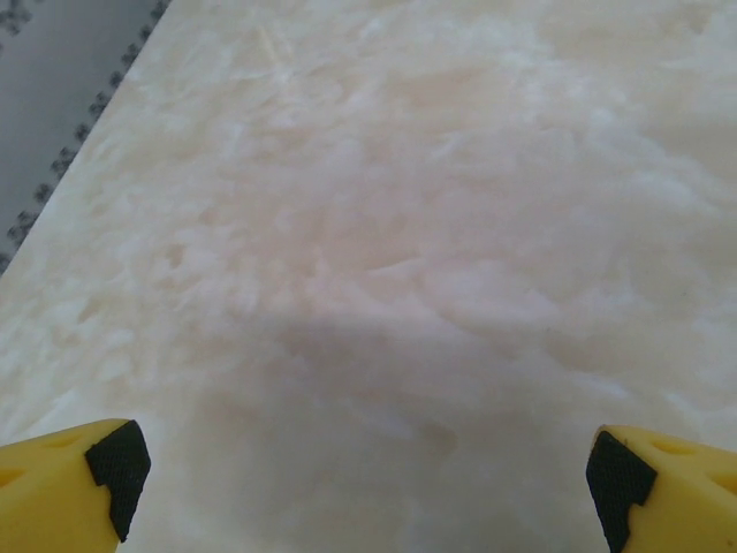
[request] I want to know how far the point at (173, 84) is from the camera. Give it in meters.
[reply] 0.287
[request] I want to know how far the point at (369, 25) is from the camera. Give it in meters.
[reply] 0.259
[request] I want to know how far the point at (629, 266) is from the camera. Give it in meters.
[reply] 0.155
[request] I want to know how far the point at (252, 424) is from the camera. Give it in meters.
[reply] 0.166
[request] I want to know how far the point at (65, 290) is from the camera. Give it in meters.
[reply] 0.227
